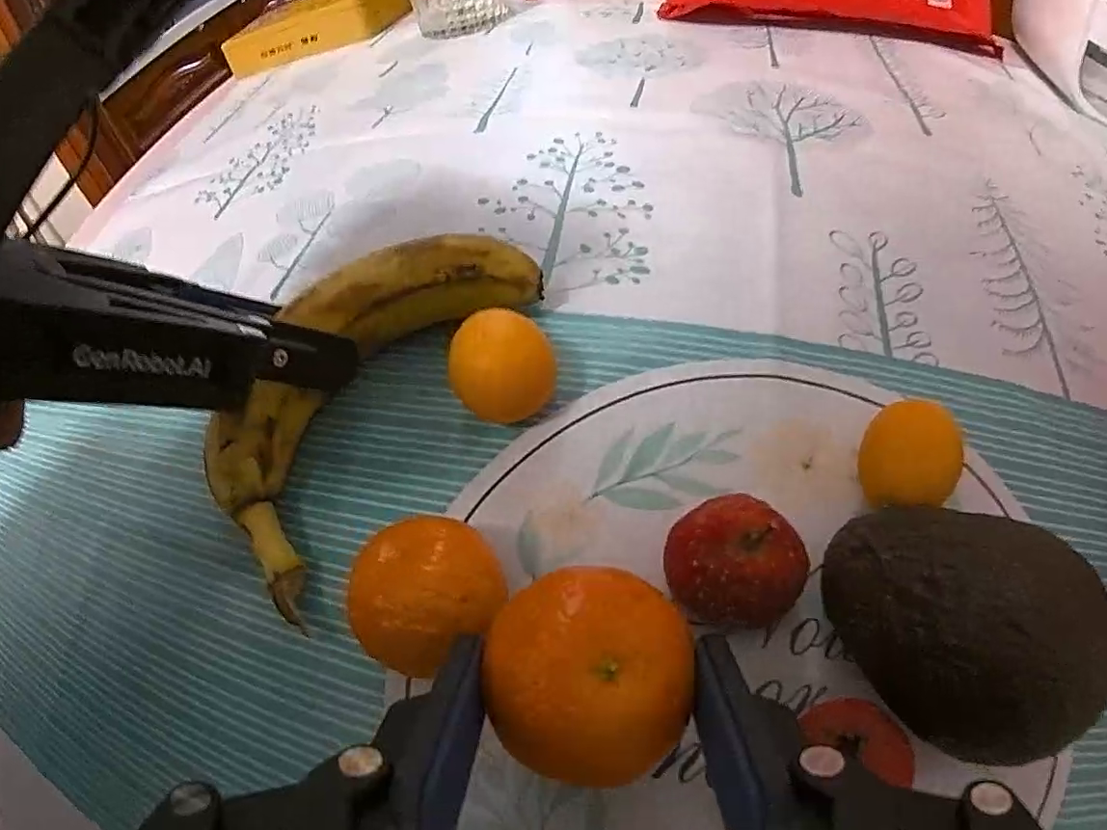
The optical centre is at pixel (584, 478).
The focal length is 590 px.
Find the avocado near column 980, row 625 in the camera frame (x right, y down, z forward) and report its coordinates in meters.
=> (0.080, 0.027, 0.099)
